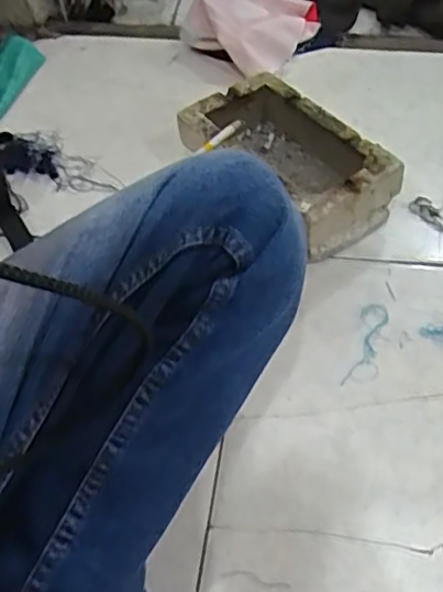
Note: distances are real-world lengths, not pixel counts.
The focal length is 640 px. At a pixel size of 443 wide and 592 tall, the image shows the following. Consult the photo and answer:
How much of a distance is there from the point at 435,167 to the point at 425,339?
242mm

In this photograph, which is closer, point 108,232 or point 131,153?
point 108,232

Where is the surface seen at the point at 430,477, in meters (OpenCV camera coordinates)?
(0.170, 0.147, 0.510)

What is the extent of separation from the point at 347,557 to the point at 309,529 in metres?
0.035

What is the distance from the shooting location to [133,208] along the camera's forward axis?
1.299 feet

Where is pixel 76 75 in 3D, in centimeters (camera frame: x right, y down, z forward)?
(-19.2, -29.5, 87.1)

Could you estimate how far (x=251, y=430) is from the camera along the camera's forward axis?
0.548 metres

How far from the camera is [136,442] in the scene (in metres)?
0.373

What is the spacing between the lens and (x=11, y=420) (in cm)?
36.2

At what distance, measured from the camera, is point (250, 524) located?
1.640ft

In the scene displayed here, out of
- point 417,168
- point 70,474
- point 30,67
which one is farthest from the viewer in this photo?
point 30,67

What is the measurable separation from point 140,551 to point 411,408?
279mm

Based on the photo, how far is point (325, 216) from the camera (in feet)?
1.942

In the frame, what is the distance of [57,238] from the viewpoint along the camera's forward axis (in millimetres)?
406

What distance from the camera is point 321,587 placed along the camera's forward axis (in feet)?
1.540

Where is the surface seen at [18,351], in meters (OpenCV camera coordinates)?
(-0.113, 0.031, 0.373)

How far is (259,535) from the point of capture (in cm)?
49.5

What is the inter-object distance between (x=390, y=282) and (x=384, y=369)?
0.100 metres

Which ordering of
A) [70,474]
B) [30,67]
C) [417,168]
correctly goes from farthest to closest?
[30,67] > [417,168] > [70,474]

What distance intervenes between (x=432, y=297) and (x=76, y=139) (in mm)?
458

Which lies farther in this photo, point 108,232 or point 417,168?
point 417,168

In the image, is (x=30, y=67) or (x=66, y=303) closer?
(x=66, y=303)

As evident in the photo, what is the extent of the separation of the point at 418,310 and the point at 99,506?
0.364 metres
